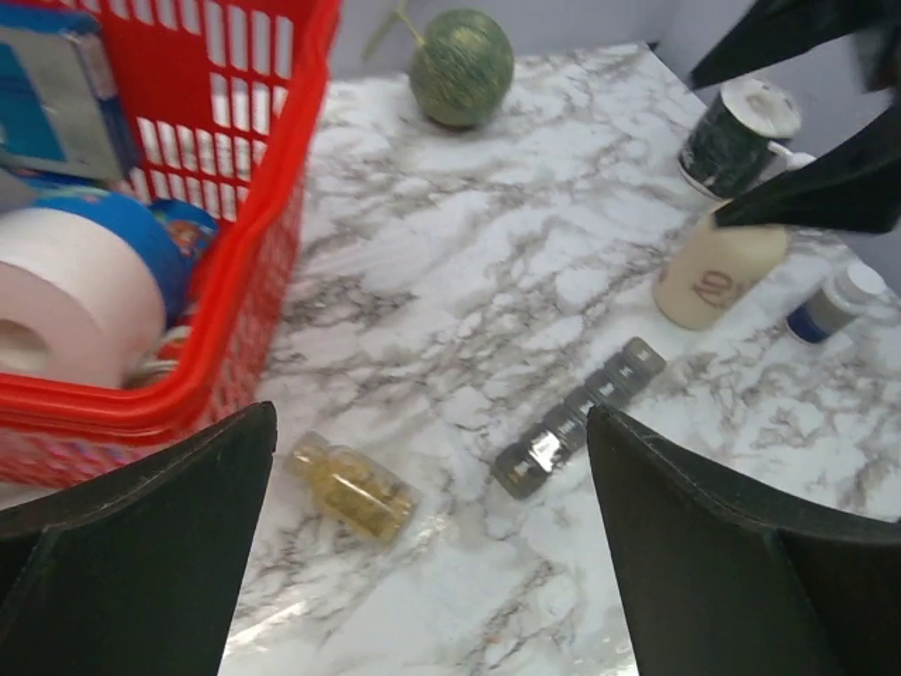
* **farther from viewpoint the basket at (211, 73) vs the small dark white-capped bottle at (839, 302):** the small dark white-capped bottle
* **object width the small dark white-capped bottle at (839, 302):** 1.8 inches
